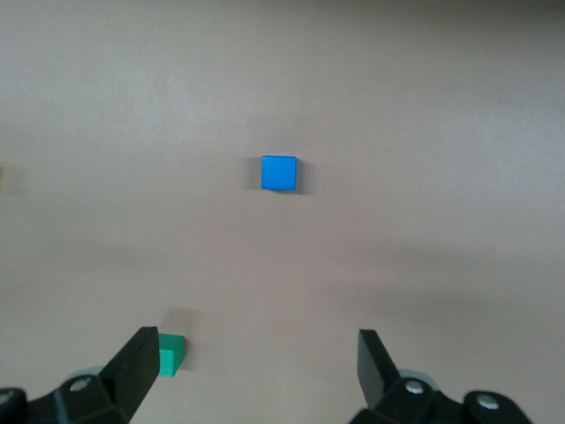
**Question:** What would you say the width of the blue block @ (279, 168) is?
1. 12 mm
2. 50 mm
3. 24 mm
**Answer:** 2

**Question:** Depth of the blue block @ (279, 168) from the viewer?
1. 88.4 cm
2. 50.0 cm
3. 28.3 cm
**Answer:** 2

